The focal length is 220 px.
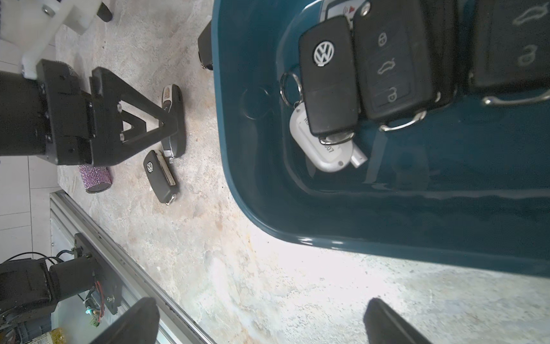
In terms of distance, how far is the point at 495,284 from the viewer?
130 mm

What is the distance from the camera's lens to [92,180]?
0.353m

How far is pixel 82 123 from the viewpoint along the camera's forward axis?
0.548 ft

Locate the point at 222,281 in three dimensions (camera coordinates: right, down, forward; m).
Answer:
(-0.061, 0.118, 0.241)

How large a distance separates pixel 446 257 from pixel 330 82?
0.338ft

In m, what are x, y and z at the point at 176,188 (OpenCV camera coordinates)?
(-0.127, 0.020, 0.269)

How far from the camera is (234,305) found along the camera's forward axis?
0.765 feet

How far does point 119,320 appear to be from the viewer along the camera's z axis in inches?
2.88

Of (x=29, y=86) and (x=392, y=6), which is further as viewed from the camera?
(x=29, y=86)

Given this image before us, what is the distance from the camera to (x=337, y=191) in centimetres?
16.9

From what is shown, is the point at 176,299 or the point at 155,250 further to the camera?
the point at 155,250

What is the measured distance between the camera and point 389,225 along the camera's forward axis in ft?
0.392

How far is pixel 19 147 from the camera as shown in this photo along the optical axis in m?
0.155

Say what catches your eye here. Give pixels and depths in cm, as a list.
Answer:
- white tag [313,146]: 16.2 cm
- dark teal storage box [227,146]: 14.1 cm

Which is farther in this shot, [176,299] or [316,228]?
[176,299]

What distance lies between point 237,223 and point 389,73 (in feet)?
0.583

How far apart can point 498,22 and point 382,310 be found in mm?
125

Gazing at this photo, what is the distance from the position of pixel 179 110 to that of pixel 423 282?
0.271 m
